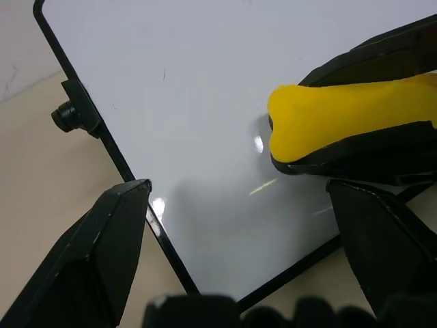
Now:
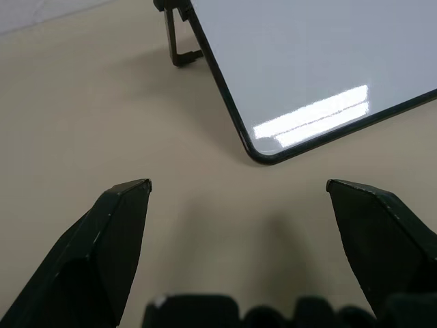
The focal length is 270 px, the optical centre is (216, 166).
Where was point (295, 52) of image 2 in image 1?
[242, 157]
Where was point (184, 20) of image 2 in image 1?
[96, 137]
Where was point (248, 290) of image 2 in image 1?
out of view
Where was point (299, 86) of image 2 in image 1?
[253, 204]
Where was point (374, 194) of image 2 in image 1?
on the gripper
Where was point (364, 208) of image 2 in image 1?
on the gripper
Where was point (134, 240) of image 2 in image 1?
on the gripper
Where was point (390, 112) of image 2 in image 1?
hidden
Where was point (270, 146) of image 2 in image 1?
hidden
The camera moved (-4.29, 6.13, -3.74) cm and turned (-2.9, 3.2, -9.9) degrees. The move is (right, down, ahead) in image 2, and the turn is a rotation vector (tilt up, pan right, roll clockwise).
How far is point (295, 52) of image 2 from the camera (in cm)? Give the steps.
In image 1: (242, 157)
Lens distortion: small
Corrected for the turn = (242, 157) rotated by (2.9, -3.2, 9.9) degrees = (229, 147)
Disparity in y = 147 − 52 = 95 px
Pixels from centre = 147 − 166 = -19 px
Depth = (focal length × move down − pixels from centre × move ahead) ÷ disparity = (270 × 6.13 − (-19) × (-3.74)) ÷ 95 = (1655.1 − 71.06) ÷ 95 = 1584.04 ÷ 95 = 16.7 cm
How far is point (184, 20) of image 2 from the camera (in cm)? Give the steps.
In image 1: (96, 137)
Lens distortion: small
Corrected for the turn = (96, 137) rotated by (2.9, -3.2, 9.9) degrees = (85, 100)
Disparity in x = 85 − 184 = -99 px
Pixels from centre = 85 − 216 = -131 px
Depth = (focal length × move right − pixels from centre × move ahead) ÷ disparity = (270 × (-4.29) − (-131) × (-3.74)) ÷ (-99) = (-1158.3 − 489.94) ÷ (-99) = -1648.24 ÷ (-99) = 16.6 cm
